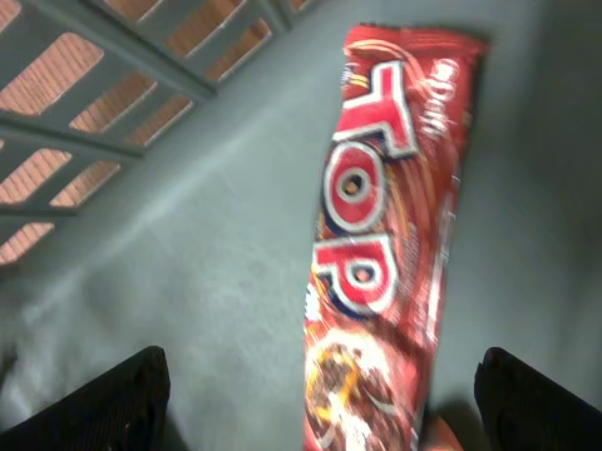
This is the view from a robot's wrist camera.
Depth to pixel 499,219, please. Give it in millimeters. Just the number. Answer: 150
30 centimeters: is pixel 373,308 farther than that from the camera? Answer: no
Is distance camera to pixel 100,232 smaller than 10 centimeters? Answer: no
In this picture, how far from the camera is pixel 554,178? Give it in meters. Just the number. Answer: 0.145
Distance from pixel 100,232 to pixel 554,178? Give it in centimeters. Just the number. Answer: 18.1
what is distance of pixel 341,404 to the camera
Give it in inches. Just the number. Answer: 5.7
